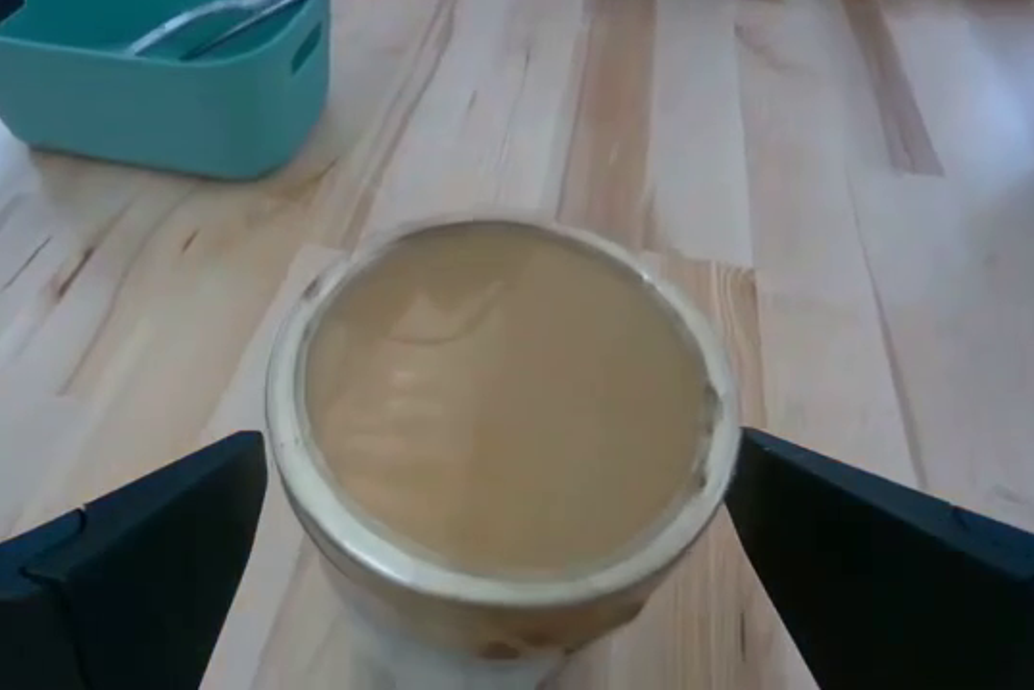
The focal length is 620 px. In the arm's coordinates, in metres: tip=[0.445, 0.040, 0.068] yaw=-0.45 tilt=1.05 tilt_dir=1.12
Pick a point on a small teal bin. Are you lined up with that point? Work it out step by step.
Small teal bin: pixel (214, 116)
Going straight down, the gripper lands at: (503, 458)
Error right in the image ≈ -0.097 m
Error up in the image ≈ 0.162 m
Image right, in the arm's axes = (cos(yaw), sin(yaw)) = (cos(-0.45), sin(-0.45)) = (0.900, -0.435)
Image up, in the arm's axes = (-sin(yaw), cos(yaw)) = (0.435, 0.900)
Move = error right × image right + error up × image up = -0.097 × (0.900, -0.435) + 0.162 × (0.435, 0.900) = (-0.017, 0.188) m
New position = tip + move = (0.445, 0.040) + (-0.017, 0.188) = (0.428, 0.228) m
Distance to move = √((-0.017)² + 0.188²) = 0.189 m
Lined up (within 0.02 m)? 0.189 ≥ 0.02, so no
